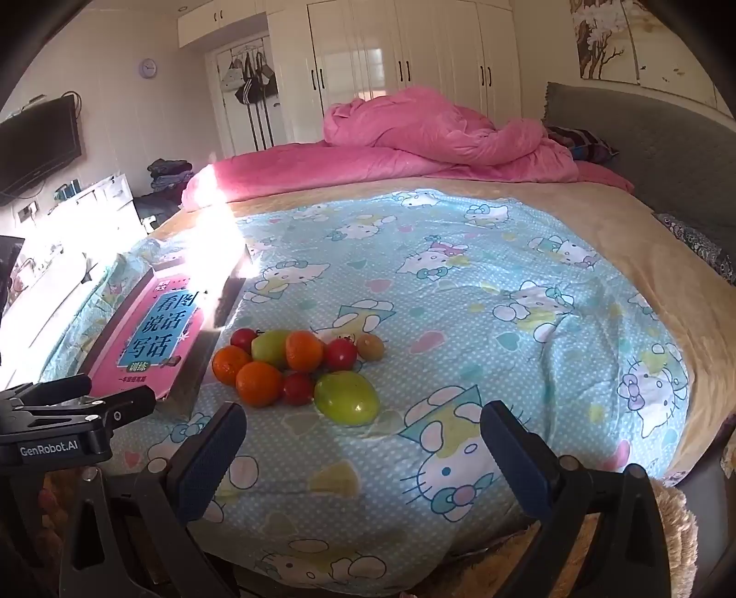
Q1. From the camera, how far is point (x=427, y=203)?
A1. ~56.2 centimetres

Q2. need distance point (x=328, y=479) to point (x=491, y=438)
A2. ~13.4 centimetres

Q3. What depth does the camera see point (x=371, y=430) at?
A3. ~20.5 centimetres

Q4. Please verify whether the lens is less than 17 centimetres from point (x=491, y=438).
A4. yes

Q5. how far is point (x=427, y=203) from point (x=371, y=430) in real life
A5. ~50.8 centimetres

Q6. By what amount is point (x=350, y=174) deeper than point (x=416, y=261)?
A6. ~37.1 centimetres

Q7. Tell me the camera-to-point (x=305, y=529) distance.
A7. ~16.5 centimetres

